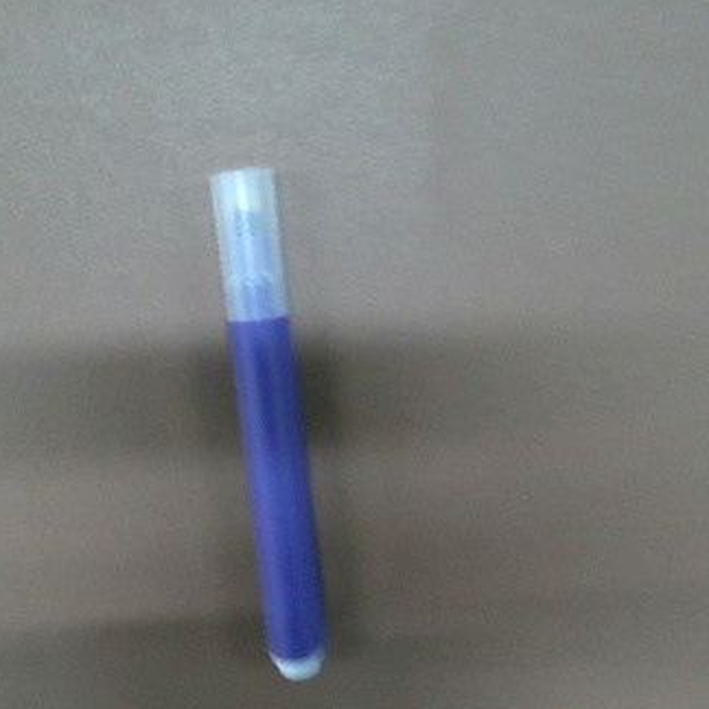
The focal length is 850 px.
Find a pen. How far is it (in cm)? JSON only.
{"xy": [276, 460], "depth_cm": 21.6}
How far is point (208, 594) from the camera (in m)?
0.23
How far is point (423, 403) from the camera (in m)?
0.22
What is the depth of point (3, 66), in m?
0.20
